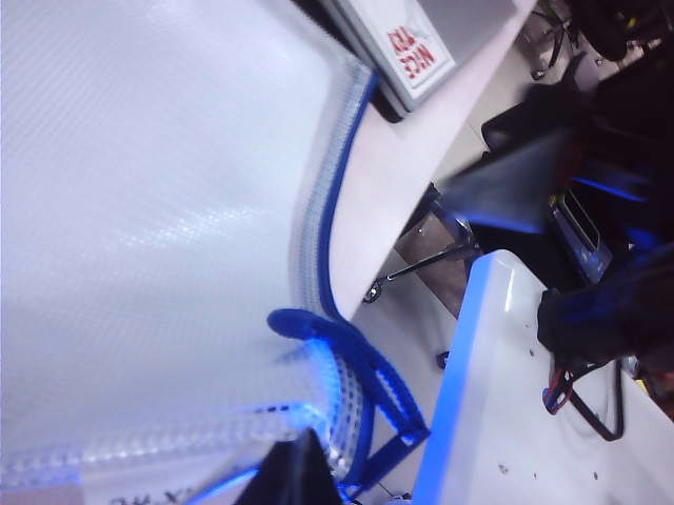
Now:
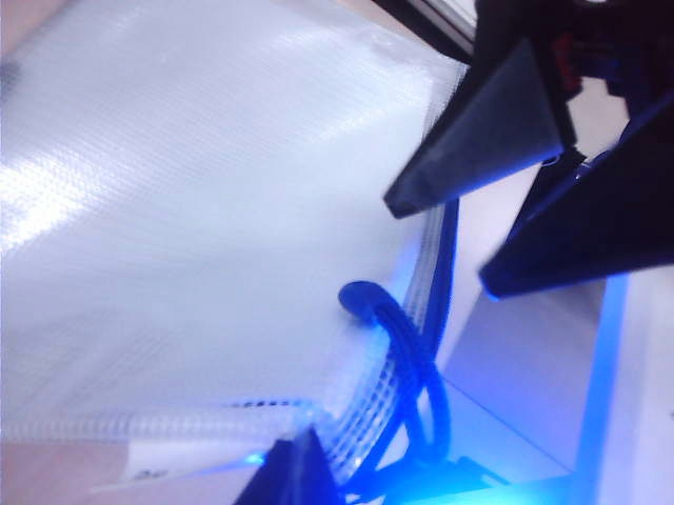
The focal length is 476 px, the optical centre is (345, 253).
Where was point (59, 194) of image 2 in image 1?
out of view
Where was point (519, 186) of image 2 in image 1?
[397, 221]
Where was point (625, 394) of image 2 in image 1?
[462, 443]
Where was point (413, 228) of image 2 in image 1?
[287, 249]
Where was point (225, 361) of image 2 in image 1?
[12, 398]
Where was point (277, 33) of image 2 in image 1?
out of view
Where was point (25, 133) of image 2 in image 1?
out of view
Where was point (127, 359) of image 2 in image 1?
out of view
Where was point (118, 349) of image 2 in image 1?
out of view
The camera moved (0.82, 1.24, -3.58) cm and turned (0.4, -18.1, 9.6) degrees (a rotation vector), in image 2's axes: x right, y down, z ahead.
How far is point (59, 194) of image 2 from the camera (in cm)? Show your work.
Same point in image 1: out of view, so can't triangulate
Depth ≈ 23.0 cm
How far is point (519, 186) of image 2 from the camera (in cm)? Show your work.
Same point in image 1: (397, 221)
Lens distortion: small
With the camera's turn undone = (397, 221) rotated by (-0.4, 18.1, -9.6) degrees = (553, 199)
Disparity in x = 553 − 519 = 34 px
Pixels from centre = 553 − 345 = 208 px
Depth = (focal length × move right − pixels from centre × move ahead) / disparity = (476 × 0.82 − 208 × (-3.58)) / 34 = (390.32 − (-744.64)) / 34 = 1134.96 / 34 = 33.4 cm
